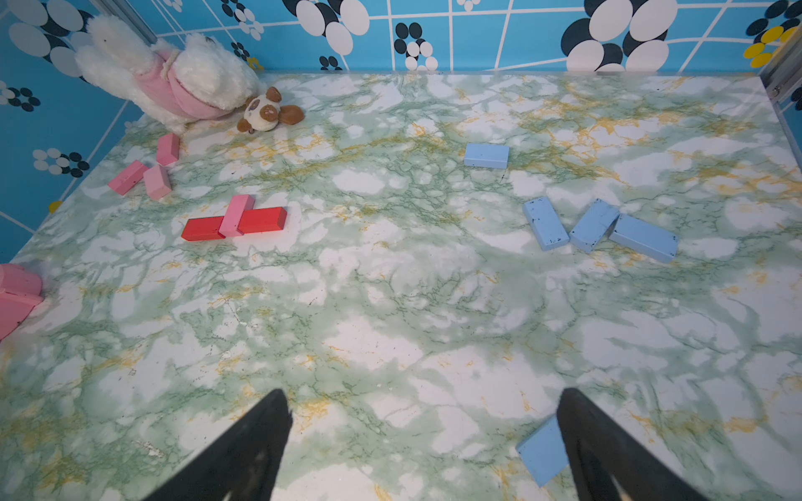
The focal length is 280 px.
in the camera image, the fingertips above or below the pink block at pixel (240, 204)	below
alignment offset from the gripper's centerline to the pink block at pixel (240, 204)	0.266 m to the left and 0.047 m down
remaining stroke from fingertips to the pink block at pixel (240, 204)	0.334 m
